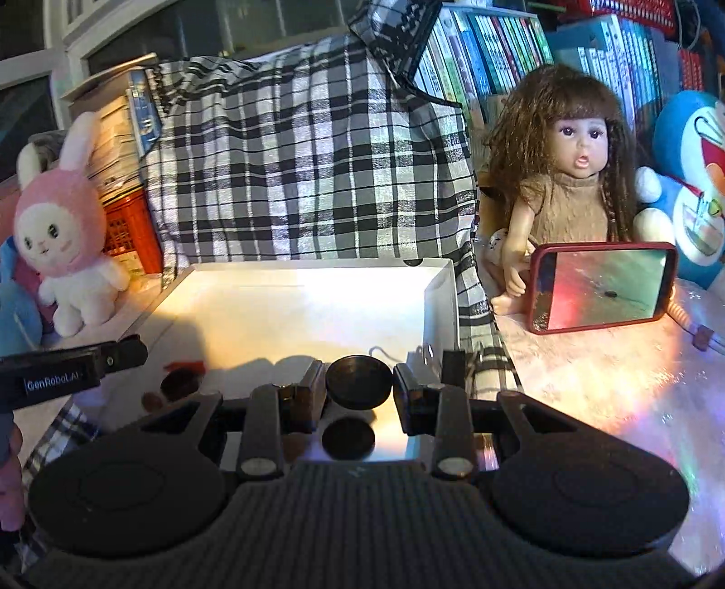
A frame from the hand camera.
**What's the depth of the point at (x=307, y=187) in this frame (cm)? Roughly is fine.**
34 centimetres.

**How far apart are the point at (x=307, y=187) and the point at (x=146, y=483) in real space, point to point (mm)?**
333 millimetres.

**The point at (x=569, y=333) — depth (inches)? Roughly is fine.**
10 inches.

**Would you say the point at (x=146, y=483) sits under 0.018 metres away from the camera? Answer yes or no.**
No.

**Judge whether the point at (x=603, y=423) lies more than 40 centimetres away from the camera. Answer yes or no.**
No.

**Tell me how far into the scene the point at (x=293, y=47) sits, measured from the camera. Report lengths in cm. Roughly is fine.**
54 centimetres.

